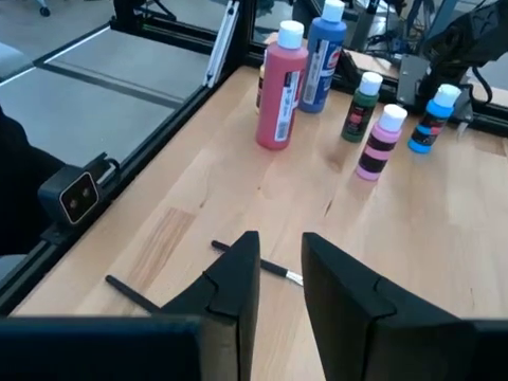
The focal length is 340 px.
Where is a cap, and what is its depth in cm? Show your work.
Location: (393, 118)
Endpoints: (386, 130), (398, 105)
Size in the image = sqrt((398 - 386)^2 + (130 - 105)^2) = 28 px
True size ≈ 3.3 cm
Depth = focal length * true size / size in the image = 340 * 3.3 / 28 = 40.1 cm
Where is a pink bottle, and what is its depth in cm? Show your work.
Location: (287, 53)
Endpoints: (273, 149), (291, 22)
Size in the image = sqrt((291 - 273)^2 + (149 - 22)^2) = 128 px
True size ≈ 16.3 cm
Depth = focal length * true size / size in the image = 340 * 16.3 / 128 = 43.3 cm
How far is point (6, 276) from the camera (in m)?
0.316
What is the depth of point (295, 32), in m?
0.385
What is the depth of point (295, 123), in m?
0.538
